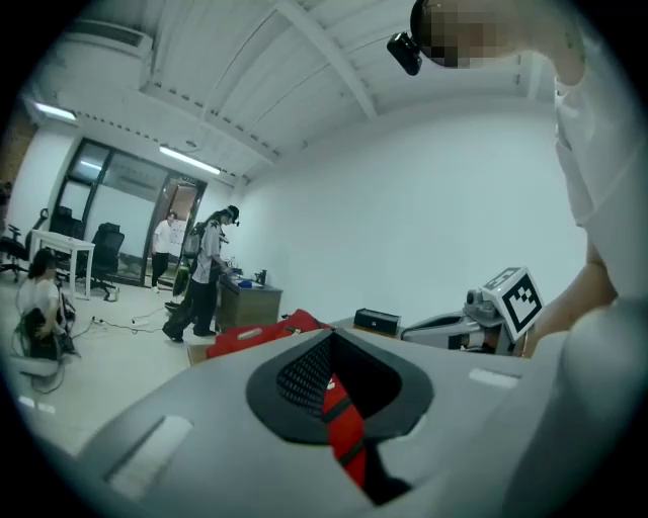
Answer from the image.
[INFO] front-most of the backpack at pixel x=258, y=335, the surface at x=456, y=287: the backpack at pixel x=258, y=335
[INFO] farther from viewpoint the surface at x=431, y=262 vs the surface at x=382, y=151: the surface at x=382, y=151
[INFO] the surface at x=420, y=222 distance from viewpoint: 940 mm
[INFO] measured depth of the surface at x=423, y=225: 925 mm
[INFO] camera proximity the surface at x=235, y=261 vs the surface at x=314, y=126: the surface at x=314, y=126
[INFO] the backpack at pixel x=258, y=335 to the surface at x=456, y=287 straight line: 1026 mm
